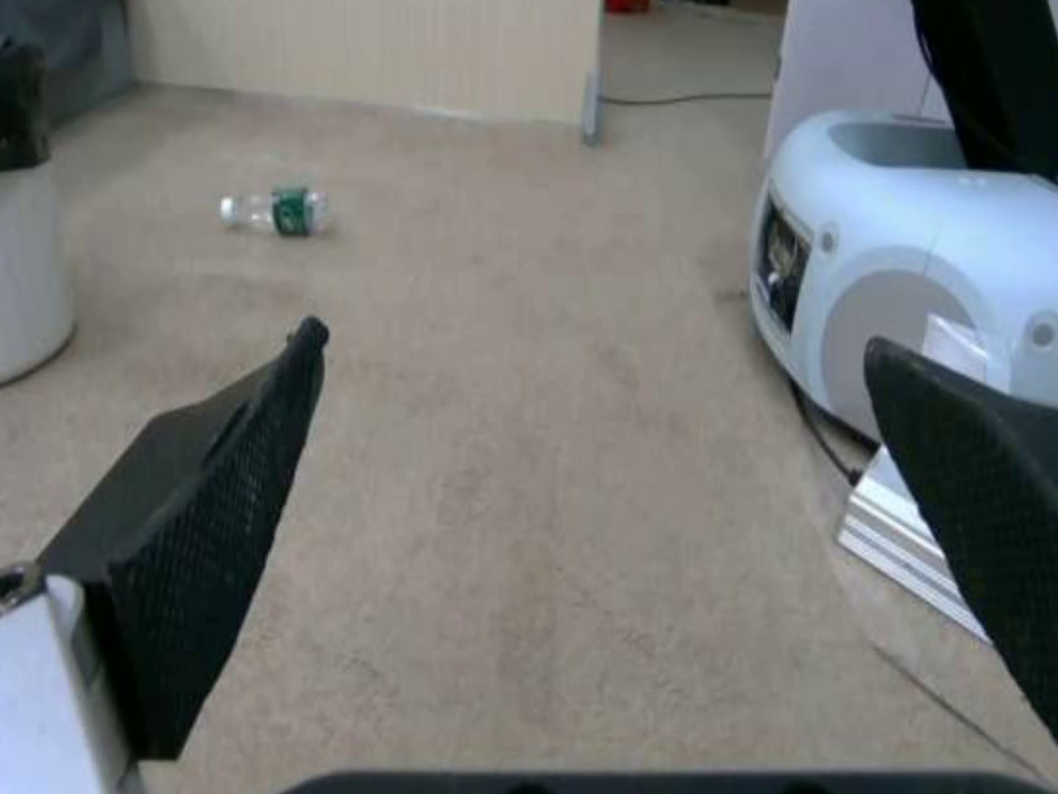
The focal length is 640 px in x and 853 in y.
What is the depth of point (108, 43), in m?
1.51
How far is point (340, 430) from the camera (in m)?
0.69
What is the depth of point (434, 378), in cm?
77.4
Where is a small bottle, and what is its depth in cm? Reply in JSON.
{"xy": [290, 211], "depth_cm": 102.4}
